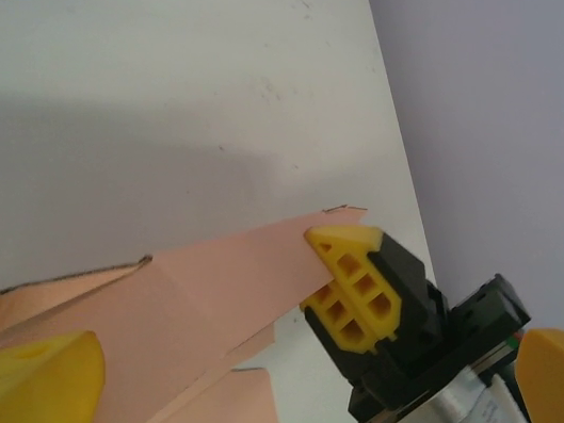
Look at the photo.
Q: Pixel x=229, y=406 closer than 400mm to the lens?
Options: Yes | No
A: Yes
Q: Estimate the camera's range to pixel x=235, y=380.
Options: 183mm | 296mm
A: 296mm
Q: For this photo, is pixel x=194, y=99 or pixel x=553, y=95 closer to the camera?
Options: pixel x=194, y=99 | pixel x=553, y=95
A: pixel x=194, y=99
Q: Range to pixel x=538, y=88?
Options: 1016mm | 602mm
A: 602mm
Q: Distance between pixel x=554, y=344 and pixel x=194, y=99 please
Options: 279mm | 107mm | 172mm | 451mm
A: 279mm
